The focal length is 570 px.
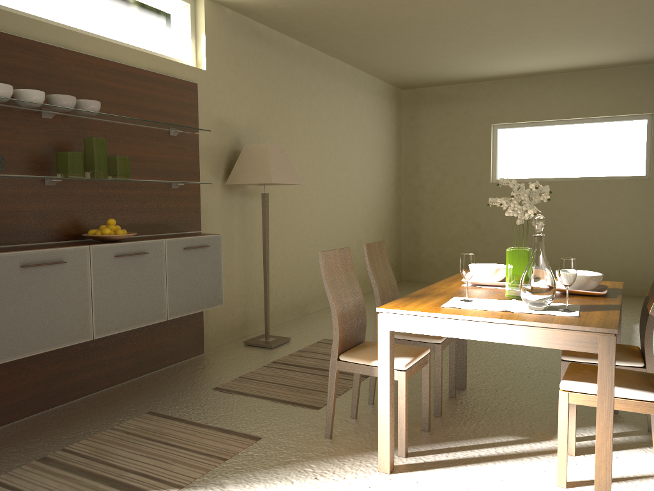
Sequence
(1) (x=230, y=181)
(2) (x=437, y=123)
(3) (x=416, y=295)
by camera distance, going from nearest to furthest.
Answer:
(3) (x=416, y=295) → (1) (x=230, y=181) → (2) (x=437, y=123)

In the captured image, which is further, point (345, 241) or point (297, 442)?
point (345, 241)

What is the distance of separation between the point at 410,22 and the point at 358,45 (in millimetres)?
937

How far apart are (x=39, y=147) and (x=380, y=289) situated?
2.26m

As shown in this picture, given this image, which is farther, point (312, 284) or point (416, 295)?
point (312, 284)

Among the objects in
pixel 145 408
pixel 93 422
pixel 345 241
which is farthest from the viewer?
pixel 345 241

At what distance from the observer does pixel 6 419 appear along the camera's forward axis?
3.29 metres

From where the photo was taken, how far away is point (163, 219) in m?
4.35

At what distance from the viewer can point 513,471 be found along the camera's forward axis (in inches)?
106

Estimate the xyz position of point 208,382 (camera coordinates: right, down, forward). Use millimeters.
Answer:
(-848, 980, 4052)

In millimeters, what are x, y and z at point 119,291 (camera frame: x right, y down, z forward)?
(-1305, 292, 3567)

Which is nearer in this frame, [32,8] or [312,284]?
[32,8]

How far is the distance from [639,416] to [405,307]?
1.80m

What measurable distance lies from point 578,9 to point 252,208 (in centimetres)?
348

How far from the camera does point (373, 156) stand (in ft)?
25.9

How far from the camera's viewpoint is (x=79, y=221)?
369 centimetres

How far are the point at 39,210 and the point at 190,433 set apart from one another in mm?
1628

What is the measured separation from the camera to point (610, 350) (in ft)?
7.16

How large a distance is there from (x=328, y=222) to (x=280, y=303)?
1349 mm

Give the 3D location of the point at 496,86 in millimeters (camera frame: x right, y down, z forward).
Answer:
(2432, -2277, 8124)

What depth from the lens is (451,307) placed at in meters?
2.62

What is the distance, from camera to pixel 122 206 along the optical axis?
4.00 metres

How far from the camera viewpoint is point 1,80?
3210 millimetres
